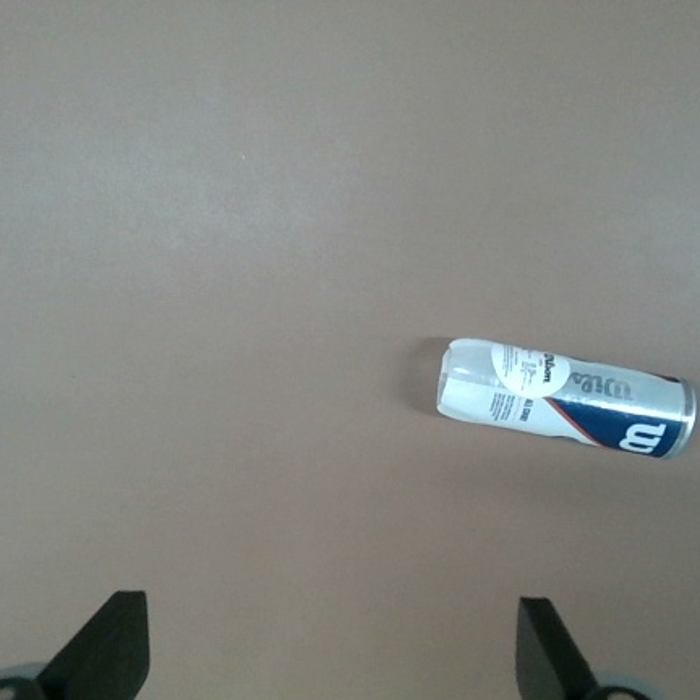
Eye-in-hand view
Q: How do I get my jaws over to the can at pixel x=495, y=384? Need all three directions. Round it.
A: Right by 4 inches, up by 2 inches, forward by 15 inches
